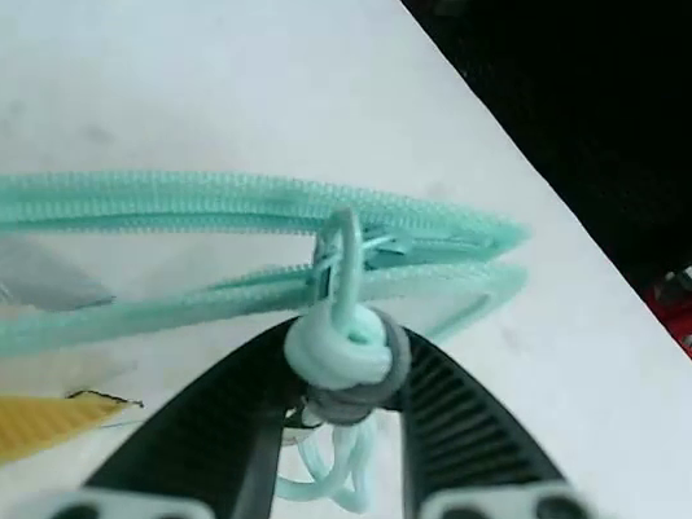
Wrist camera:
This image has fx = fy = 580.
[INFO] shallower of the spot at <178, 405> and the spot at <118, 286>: spot at <178, 405>
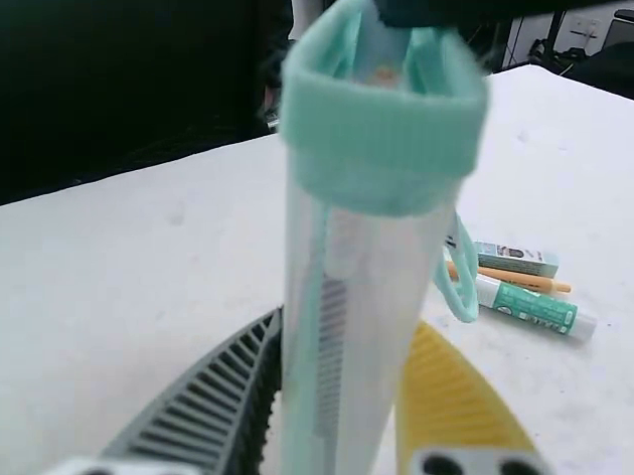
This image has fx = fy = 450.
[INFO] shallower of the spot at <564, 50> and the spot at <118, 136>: spot at <118, 136>
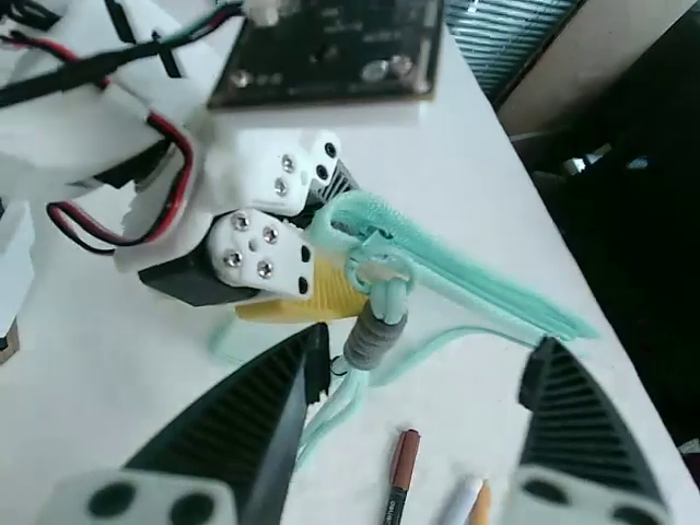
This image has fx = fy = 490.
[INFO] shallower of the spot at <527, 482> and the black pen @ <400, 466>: spot at <527, 482>
